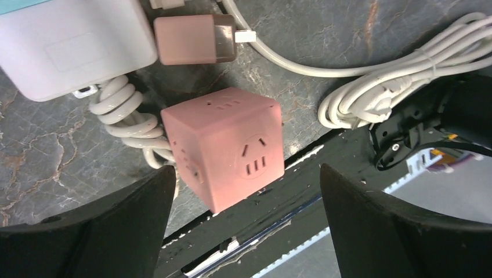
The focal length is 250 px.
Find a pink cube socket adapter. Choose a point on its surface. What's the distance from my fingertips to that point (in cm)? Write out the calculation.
Where the fingertips would meet: pixel (246, 171), depth ≈ 14.9 cm
Pink cube socket adapter: pixel (223, 125), depth ≈ 13.1 cm
Ahead = object depth - fingertip depth = 13.1 - 14.9 = -1.8 cm
Right of the fingertips ≈ -1.2 cm
Down from the fingertips ≈ -2.6 cm
Distance = √(ahead² + right² + down²) = √((-1.8)² + (-1.2)² + (-2.6)²) = 3.4 cm
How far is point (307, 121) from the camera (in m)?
0.237
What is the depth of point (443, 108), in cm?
25.4
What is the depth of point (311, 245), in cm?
31.5
